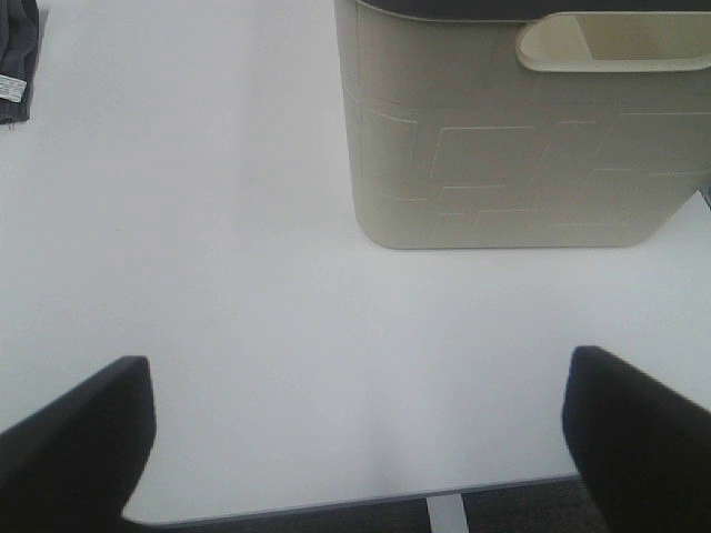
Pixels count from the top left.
- Euclidean distance the spot at (36, 86) to the spot at (228, 309) (mm): 287
- Euclidean distance the spot at (163, 59) to the spot at (422, 48) (mm): 350
- Euclidean distance the spot at (519, 289) to the spot at (83, 32) (mm): 453
- the spot at (36, 86) depth estimate (mm): 483
- farthest of the spot at (163, 59) and the spot at (538, 339): spot at (163, 59)
- the spot at (422, 48) vs the spot at (228, 309) nearer: spot at (422, 48)
- closer to camera (the spot at (83, 32) vs the spot at (519, 289)): spot at (519, 289)
